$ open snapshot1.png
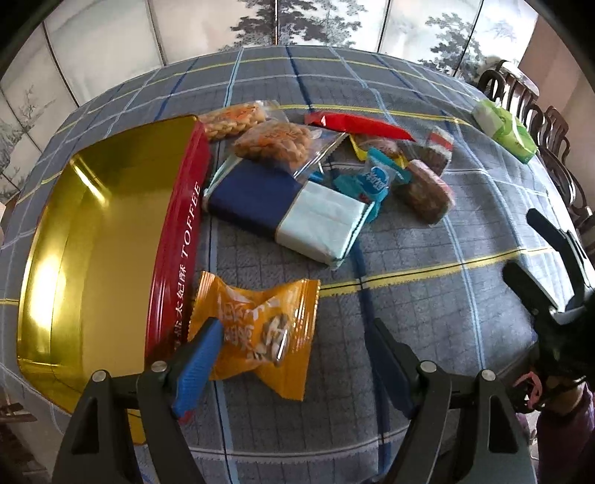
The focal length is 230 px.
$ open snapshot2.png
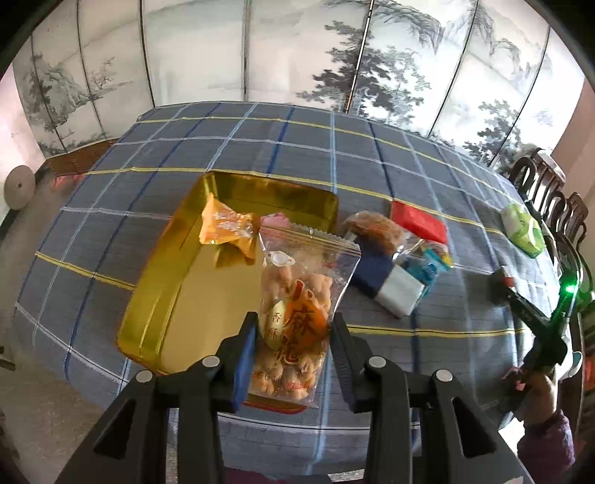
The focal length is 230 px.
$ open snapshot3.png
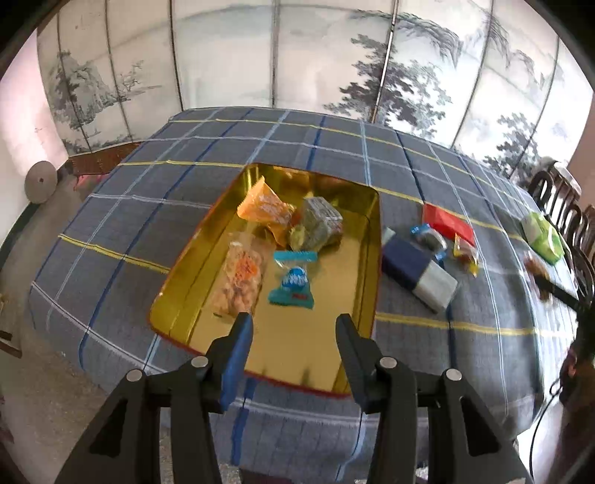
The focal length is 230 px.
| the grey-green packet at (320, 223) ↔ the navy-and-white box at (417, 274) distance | 12.8 cm |
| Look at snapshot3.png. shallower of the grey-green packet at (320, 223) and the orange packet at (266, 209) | the grey-green packet |
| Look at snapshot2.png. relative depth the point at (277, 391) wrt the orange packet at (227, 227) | -14.8 cm |
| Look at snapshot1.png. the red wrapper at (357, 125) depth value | 18.3 cm |
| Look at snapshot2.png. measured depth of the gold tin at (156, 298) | 21.5 cm |
